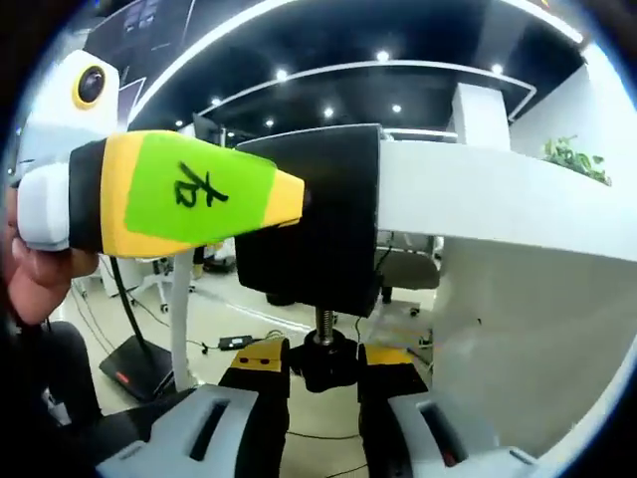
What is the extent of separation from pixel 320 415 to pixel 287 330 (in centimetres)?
58.5

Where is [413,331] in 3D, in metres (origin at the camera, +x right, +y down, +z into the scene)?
(0.492, 0.523, 1.058)

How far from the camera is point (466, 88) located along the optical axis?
6.415 ft

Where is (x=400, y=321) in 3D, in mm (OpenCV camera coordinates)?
(447, 499, 1174)

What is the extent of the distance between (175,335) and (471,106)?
12.164 feet

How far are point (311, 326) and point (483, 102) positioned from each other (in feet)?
11.554

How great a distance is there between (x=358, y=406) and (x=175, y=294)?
2.451 ft

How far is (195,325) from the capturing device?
100.9 cm

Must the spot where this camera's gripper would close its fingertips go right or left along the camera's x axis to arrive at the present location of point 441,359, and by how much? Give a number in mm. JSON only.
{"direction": "right", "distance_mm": 461}

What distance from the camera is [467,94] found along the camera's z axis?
1.983 metres

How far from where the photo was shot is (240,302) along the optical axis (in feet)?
4.434

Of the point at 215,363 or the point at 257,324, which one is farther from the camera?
the point at 257,324

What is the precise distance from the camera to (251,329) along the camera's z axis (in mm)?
1069

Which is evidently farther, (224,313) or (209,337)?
(224,313)

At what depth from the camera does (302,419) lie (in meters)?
0.538

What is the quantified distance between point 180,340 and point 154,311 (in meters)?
0.853

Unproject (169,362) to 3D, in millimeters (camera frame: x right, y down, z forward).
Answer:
(-677, 526, 589)

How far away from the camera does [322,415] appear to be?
560 mm

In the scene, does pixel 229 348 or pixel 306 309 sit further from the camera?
pixel 306 309

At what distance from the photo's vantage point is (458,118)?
2.431 m

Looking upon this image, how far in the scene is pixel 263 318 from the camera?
1.194m

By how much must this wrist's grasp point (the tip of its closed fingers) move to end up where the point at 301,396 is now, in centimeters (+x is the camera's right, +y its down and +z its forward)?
(-11.6, 55.4, 51.9)

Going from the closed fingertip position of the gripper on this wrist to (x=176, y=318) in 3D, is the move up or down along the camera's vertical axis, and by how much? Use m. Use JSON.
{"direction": "down", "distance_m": 0.193}

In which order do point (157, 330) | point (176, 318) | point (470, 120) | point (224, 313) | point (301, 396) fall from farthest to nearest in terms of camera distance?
point (470, 120)
point (224, 313)
point (157, 330)
point (301, 396)
point (176, 318)

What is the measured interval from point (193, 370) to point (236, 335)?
0.349m

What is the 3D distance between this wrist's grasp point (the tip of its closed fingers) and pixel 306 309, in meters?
1.273

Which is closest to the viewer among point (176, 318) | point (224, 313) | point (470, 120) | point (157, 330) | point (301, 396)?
point (176, 318)
